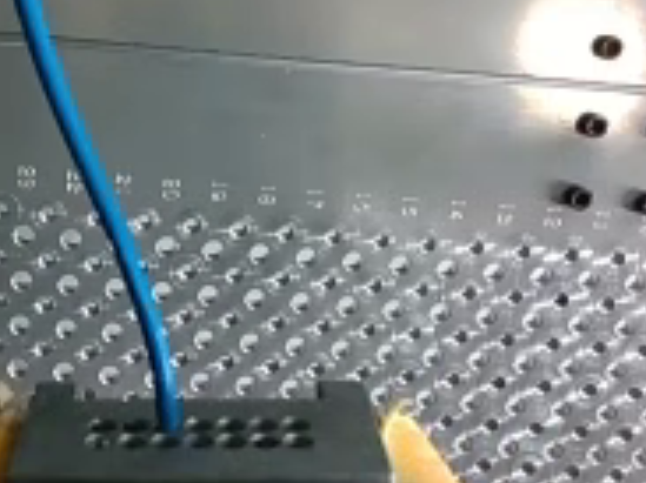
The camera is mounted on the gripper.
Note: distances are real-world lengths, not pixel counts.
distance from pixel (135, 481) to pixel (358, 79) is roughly 34.2 centimetres
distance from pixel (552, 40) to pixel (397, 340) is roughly 13.7 centimetres
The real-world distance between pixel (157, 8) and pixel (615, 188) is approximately 20.2 centimetres.
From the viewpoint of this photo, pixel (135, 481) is 10.7 centimetres away.
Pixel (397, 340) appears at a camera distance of 46.7 centimetres.
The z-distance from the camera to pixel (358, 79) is 43.5 centimetres.
